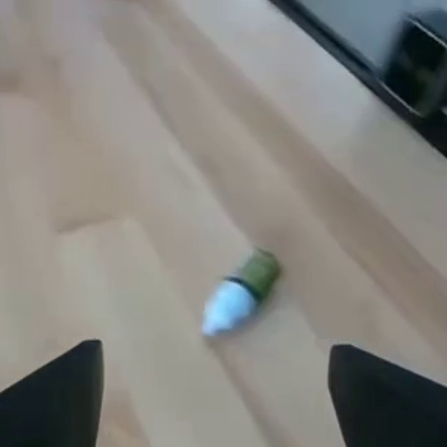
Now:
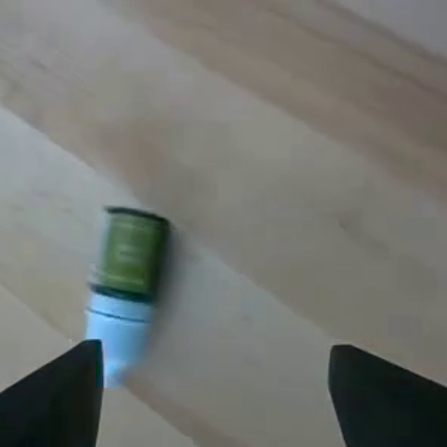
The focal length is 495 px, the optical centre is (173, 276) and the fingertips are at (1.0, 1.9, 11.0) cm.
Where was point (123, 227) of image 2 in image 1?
[261, 255]
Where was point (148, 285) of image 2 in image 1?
[261, 290]
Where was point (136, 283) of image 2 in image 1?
[256, 286]
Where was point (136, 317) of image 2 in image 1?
[249, 300]
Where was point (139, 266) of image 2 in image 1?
[261, 278]
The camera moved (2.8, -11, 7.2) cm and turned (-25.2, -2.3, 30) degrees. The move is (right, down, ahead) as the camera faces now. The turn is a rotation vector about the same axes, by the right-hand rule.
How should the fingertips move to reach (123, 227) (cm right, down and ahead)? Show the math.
In image 1: (261, 255)
Lens distortion: small
With the camera's turn undone = (261, 255) rotated by (25.2, 2.3, -30) degrees = (207, -30)
Disparity in y = -30 − 227 = -257 px
Pixels from centre = -30 − 276 = -306 px
Depth = (focal length × move down − pixels from centre × move ahead) ÷ disparity = (495 × (-11) − (-306) × 7.2) ÷ (-257) = (-5445 − (-2203.2)) ÷ (-257) = -3241.8 ÷ (-257) = 12.6 cm
Right of the camera = (x − centre x) × depth ÷ focal length = (123 − 173) × 12.6 ÷ 495 = -1.3 cm
Down from the camera = (y − centre y) × depth ÷ focal length = (227 − 276) × 12.6 ÷ 495 = -1.2 cm
From the fingertips = (right, down, depth) − fingertips = (-1.3, -1.2, 12.6) − (1.0, 1.9, 11.0) = (-2.3, -3.1, 1.6) cm
Between the fingers? no
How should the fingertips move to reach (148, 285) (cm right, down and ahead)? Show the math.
In image 1: (261, 290)
Lens distortion: small
With the camera's turn undone = (261, 290) rotated by (25.2, 2.3, -30) degrees = (225, 10)
Disparity in y = 10 − 285 = -275 px
Pixels from centre = 10 − 276 = -266 px
Depth = (focal length × move down − pixels from centre × move ahead) ÷ disparity = (495 × (-11) − (-266) × 7.2) ÷ (-275) = (-5445 − (-1915.2)) ÷ (-275) = -3529.8 ÷ (-275) = 12.8 cm
Right of the camera = (x − centre x) × depth ÷ focal length = (148 − 173) × 12.8 ÷ 495 = -0.6 cm
Down from the camera = (y − centre y) × depth ÷ focal length = (285 − 276) × 12.8 ÷ 495 = 0.2 cm
From the fingertips = (right, down, depth) − fingertips = (-0.6, 0.2, 12.8) − (1.0, 1.9, 11.0) = (-1.6, -1.7, 1.8) cm
Between the fingers? no
